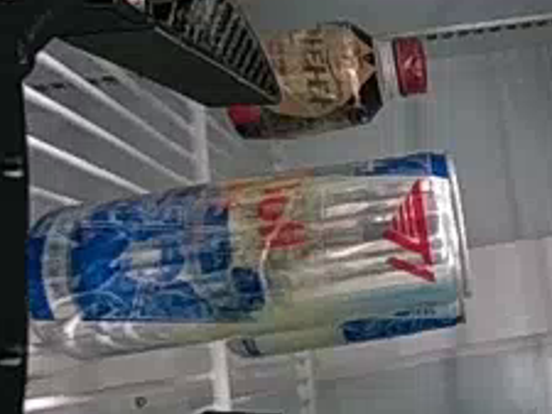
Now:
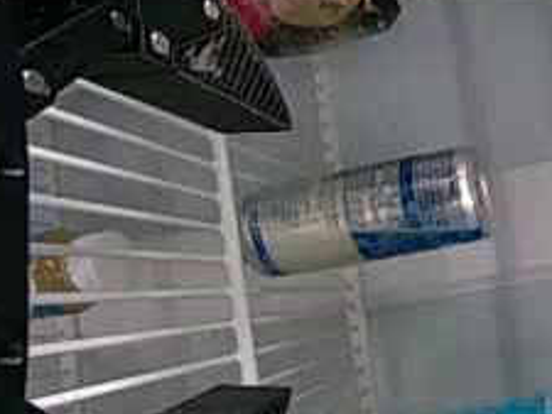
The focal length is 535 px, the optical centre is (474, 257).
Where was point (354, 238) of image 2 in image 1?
[341, 323]
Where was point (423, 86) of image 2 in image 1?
hidden
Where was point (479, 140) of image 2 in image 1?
hidden
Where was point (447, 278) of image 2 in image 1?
[400, 351]
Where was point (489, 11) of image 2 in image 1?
[445, 103]
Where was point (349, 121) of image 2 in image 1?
hidden
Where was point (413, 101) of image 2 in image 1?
hidden
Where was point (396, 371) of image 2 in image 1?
out of view
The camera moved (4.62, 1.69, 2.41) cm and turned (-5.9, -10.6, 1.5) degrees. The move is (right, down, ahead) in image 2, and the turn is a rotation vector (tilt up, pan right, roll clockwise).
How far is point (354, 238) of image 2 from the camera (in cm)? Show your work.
In image 1: (341, 323)
Lens distortion: small
Without the rotation = (341, 323) rotated by (5.9, 10.6, -1.5) degrees = (444, 268)
Disparity in x = 444 - 354 = 90 px
Pixels from centre = 444 - 474 = -30 px
Depth = (focal length * move right - pixels from centre * move ahead) / disparity = (535 * 4.62 - (-30) * 2.41) / 90 = (2471.7 - (-72.3)) / 90 = 2544 / 90 = 28.3 cm
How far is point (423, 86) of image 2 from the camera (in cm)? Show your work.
In image 1: hidden, so can't triangulate
Depth by eye ~ 46.3 cm
